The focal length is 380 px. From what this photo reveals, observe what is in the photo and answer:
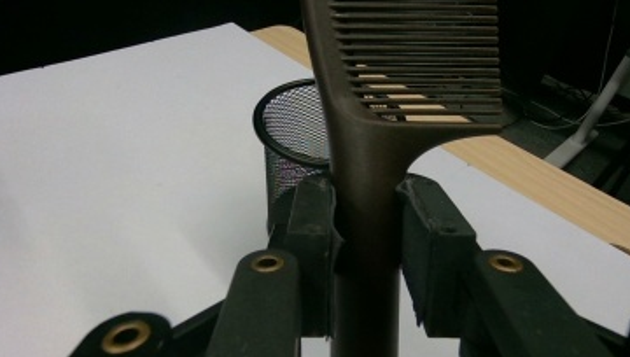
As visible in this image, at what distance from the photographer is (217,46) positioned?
503 mm

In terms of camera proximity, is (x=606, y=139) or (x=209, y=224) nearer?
(x=209, y=224)

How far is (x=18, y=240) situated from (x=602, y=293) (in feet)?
1.329

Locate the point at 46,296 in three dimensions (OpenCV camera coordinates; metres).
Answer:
(-0.165, 0.073, 0.238)

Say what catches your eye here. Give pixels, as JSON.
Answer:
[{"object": "dark brown comb", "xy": [401, 84]}, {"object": "black mesh cup", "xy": [287, 137]}]

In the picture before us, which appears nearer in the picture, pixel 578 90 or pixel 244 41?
pixel 244 41

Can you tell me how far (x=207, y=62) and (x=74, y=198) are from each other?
0.784 feet

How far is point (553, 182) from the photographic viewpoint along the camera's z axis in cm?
36.4

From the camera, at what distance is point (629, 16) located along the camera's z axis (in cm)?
130.0

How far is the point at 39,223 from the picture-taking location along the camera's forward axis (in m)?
0.280

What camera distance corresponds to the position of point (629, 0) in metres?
1.288

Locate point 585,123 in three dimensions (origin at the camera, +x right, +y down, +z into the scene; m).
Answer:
(1.013, -0.207, 1.368)

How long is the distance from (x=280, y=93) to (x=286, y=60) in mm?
260

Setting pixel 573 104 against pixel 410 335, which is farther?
pixel 573 104

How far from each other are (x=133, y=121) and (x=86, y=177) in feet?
0.264

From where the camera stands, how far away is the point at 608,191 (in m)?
1.231

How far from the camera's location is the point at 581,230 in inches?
11.42

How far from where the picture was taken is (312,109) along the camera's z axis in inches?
10.29
